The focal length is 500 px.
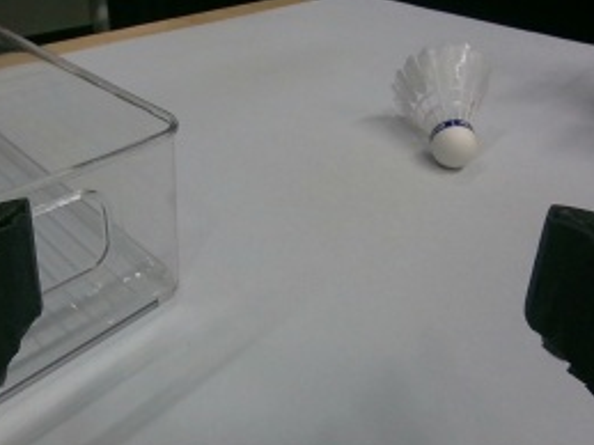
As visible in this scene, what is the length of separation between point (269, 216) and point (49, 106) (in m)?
0.12

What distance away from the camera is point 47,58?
0.21m

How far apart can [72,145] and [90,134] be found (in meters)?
0.03

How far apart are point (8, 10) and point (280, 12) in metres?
0.85

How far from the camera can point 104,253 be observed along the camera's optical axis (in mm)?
162

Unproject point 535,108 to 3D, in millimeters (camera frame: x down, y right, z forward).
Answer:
(-92, 189, 420)

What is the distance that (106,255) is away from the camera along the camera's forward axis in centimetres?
16.6

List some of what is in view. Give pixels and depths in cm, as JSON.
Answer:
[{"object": "shuttlecock", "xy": [443, 102], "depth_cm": 32.7}]

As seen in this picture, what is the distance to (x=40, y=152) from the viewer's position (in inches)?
10.34

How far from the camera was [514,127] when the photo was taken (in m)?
0.39

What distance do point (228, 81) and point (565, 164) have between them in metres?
0.25

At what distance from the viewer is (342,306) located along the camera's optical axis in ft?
0.71

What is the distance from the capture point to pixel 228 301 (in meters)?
0.21

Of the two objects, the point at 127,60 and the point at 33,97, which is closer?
the point at 33,97

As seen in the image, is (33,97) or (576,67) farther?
(576,67)

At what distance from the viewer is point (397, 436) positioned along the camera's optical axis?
173mm

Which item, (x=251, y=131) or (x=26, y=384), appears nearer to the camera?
(x=26, y=384)

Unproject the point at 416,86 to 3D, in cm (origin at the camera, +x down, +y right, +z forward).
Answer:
(-9.2, 7.8, 34.1)
